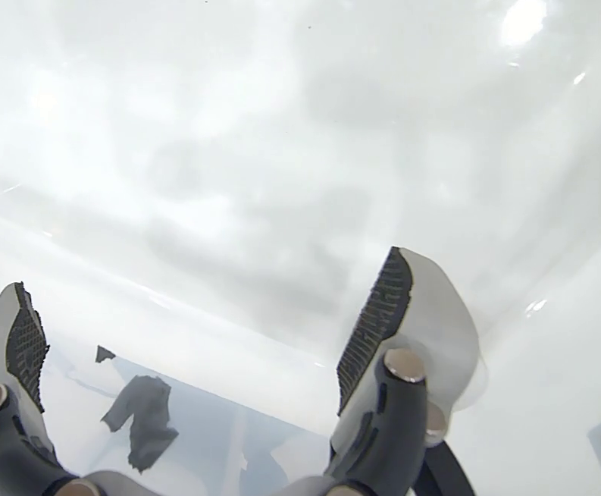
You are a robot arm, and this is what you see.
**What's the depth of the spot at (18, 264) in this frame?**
Approximately 16.8 cm

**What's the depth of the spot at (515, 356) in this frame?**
Approximately 16.9 cm

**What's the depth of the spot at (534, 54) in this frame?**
Approximately 10.8 cm

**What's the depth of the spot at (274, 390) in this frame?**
Approximately 18.7 cm

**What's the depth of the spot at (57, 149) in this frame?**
Approximately 14.0 cm

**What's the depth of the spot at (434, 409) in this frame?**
Approximately 8.5 cm

